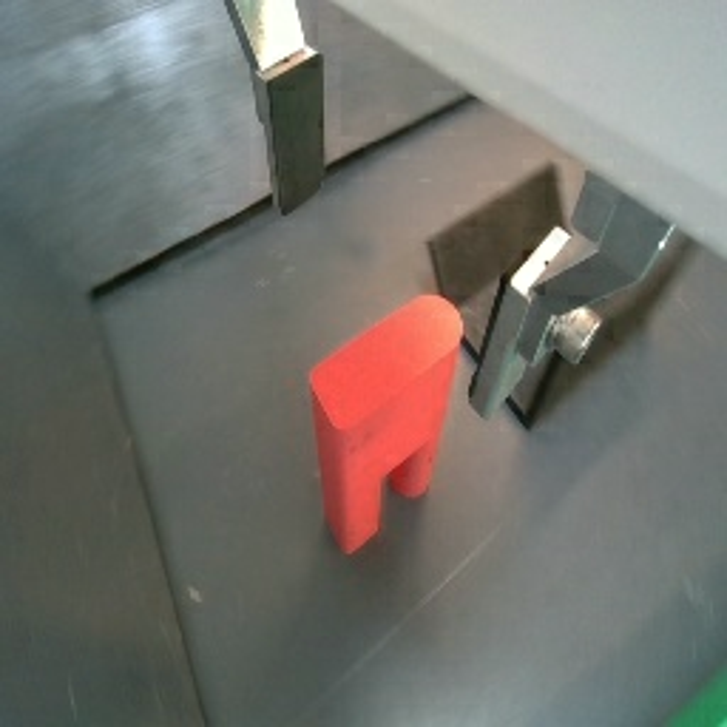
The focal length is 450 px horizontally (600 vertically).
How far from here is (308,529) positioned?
24.3 cm

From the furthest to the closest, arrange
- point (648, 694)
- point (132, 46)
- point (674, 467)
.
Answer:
point (132, 46), point (674, 467), point (648, 694)

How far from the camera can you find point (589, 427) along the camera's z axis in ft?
0.89

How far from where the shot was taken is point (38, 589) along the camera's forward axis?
0.18m

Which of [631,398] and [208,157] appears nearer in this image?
[631,398]

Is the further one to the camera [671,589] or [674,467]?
[674,467]

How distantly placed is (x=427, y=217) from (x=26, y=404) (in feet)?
0.92

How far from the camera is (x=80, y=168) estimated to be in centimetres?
30.2

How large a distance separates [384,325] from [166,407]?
6.60 inches

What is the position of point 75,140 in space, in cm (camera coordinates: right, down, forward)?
(-19.1, -11.6, 30.0)

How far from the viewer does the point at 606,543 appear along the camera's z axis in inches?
9.41

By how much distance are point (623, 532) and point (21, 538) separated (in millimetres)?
294

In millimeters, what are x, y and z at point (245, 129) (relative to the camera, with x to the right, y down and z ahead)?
(-84, -138, 342)

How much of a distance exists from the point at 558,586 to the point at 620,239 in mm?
184

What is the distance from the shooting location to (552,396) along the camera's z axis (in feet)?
0.84

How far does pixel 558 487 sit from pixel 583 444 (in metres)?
0.03

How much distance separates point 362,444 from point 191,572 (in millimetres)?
124

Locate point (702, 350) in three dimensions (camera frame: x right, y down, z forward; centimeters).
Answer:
(23.4, -0.8, 29.7)

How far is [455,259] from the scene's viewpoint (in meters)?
0.30

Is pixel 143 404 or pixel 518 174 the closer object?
pixel 143 404

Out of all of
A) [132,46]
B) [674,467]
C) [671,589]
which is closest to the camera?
[671,589]

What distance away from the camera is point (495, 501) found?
0.25m

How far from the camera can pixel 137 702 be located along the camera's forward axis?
0.18 m
